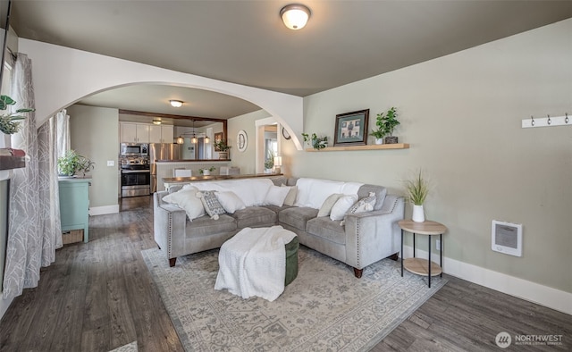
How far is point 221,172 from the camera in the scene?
7.16 metres

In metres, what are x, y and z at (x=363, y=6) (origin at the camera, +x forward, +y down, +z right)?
(1.87, -1.27, 0.58)

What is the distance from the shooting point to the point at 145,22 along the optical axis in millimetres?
2117

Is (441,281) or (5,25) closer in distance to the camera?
(5,25)

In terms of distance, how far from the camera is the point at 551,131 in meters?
2.18

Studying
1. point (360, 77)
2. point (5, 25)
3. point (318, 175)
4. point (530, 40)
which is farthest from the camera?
point (318, 175)

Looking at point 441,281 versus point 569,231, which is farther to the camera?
point 441,281

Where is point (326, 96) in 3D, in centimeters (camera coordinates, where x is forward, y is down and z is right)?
(428, -137, 70)

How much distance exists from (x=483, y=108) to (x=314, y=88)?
7.71 feet

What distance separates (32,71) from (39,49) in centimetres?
24

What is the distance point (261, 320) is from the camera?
1.97 m

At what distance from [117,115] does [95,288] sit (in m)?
4.62

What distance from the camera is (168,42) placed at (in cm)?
247

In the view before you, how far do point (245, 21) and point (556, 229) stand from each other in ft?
10.5

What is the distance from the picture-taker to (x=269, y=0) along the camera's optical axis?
179 centimetres

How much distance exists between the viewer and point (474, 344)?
5.77ft

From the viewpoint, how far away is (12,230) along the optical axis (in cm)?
211

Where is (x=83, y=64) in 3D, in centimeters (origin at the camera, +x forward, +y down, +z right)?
(269, -120, -218)

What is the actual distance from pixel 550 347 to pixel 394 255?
1530 millimetres

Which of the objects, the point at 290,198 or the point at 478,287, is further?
the point at 290,198

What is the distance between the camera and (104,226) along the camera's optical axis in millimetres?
4625

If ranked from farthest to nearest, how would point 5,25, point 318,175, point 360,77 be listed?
point 318,175 → point 360,77 → point 5,25

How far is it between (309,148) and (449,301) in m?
3.00
